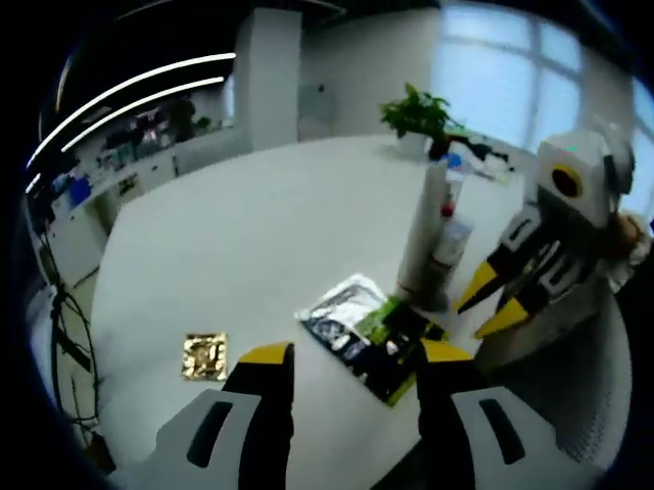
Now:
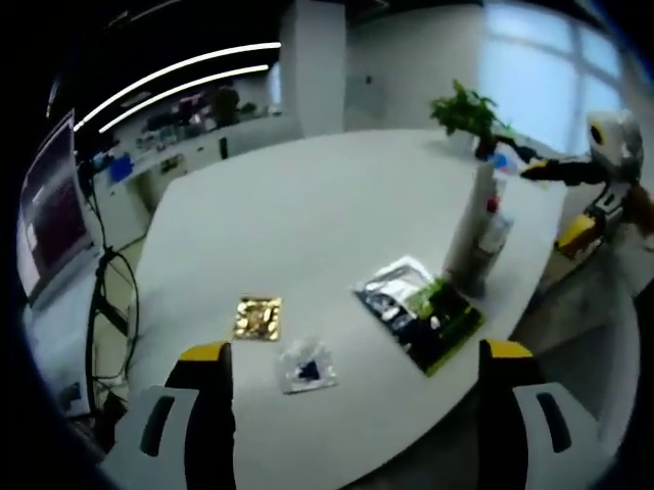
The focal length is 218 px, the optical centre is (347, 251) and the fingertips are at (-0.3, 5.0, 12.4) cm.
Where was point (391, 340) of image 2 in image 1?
[344, 372]
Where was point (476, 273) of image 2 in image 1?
[435, 286]
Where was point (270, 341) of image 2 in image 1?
[217, 381]
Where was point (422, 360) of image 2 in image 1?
[381, 390]
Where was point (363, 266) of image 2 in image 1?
[310, 290]
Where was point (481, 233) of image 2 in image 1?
[436, 244]
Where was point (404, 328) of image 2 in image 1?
[357, 356]
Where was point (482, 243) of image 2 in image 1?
[438, 255]
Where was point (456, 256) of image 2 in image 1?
[410, 271]
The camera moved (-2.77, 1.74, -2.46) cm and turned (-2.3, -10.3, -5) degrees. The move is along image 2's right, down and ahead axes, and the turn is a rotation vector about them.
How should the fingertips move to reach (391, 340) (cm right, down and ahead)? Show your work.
Match in image 1: (344, 372)
Lens distortion: too large to triangulate
Estimated depth ≈ 23.4 cm
Right of the camera ≈ 5.2 cm
Down from the camera ≈ 10.3 cm
Offset = (right, down, depth) - fingertips = (5.2, 10.3, 23.4) - (-0.3, 5.0, 12.4) = (5.5, 5.3, 11.0) cm
Between the fingers? no
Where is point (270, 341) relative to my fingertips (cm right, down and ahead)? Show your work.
Match in image 1: (217, 381)
Lens distortion: too large to triangulate
Estimated depth ≈ 23.2 cm
Right of the camera ≈ -9.2 cm
Down from the camera ≈ 10.7 cm
Offset = (right, down, depth) - fingertips = (-9.2, 10.7, 23.2) - (-0.3, 5.0, 12.4) = (-8.9, 5.7, 10.8) cm
Between the fingers? no
